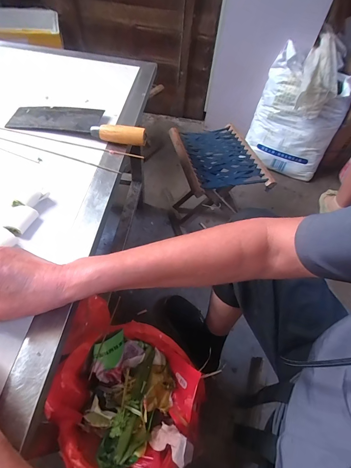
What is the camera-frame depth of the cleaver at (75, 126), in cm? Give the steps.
Opposite edges: (14, 113), (145, 132)
Physical size across the view ≈ 25.2 cm
Size in pixels = sqrt((145 - 14)^2 + (132 - 113)^2) = 132 px
Focal length ≈ 270 px
Depth = focal length * physical size / size in pixels = 270 * 25.2 / 132 = 51.5 cm
